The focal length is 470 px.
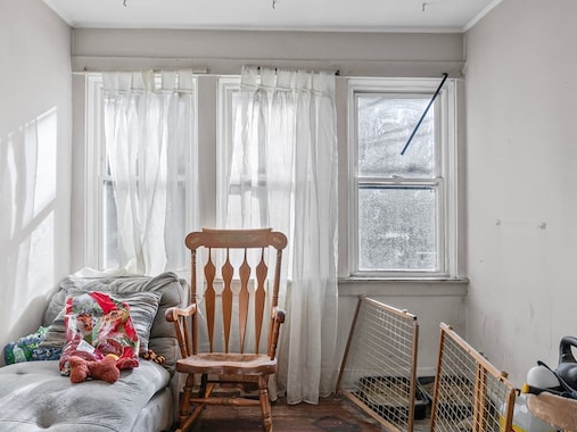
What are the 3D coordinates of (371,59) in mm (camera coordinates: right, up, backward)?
(560, 1061, -3190)

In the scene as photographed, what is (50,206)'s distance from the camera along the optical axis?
276 cm

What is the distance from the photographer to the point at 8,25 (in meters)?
2.33

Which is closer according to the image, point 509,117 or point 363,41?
point 509,117

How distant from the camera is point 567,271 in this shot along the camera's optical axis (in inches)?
85.3

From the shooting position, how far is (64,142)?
294 cm

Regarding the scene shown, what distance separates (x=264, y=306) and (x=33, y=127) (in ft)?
5.63

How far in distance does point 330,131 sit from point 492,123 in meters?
0.97

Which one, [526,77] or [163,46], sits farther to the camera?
[163,46]

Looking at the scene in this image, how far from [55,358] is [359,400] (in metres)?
1.76

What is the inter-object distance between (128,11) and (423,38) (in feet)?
6.41

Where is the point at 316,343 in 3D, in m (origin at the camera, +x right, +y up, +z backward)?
(0.18, -0.81, -2.96)

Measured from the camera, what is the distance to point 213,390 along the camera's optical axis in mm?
2961

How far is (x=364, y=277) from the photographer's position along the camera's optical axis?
10.4 feet

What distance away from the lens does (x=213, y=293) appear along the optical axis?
9.40 ft

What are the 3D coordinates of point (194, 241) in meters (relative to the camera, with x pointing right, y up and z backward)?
(-0.57, -0.16, -2.80)

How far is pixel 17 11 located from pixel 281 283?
7.07 feet

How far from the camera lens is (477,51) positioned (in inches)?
121

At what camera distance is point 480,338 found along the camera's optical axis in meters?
2.99

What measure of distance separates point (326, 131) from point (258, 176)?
1.75 feet
